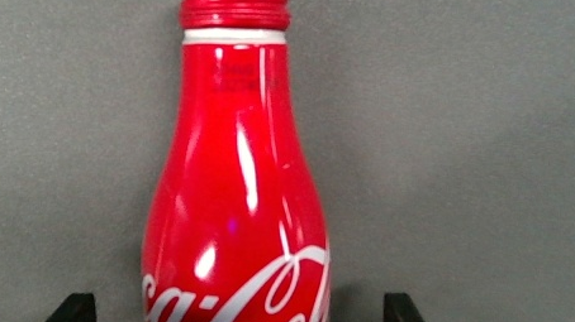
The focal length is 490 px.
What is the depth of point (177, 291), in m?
0.112
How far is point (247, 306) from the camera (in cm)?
11.0
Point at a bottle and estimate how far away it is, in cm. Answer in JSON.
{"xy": [236, 212], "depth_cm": 11.1}
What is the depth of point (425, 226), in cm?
16.4
